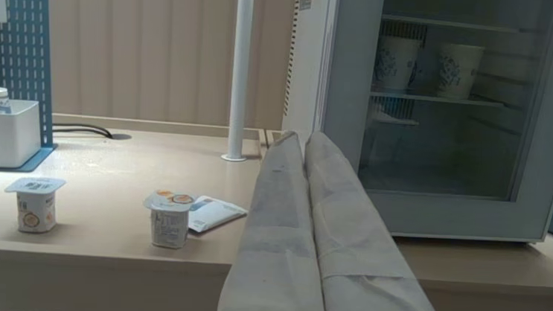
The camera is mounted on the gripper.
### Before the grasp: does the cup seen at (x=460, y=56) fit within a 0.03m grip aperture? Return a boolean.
false

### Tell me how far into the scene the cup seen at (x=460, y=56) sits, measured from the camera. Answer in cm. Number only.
80.0

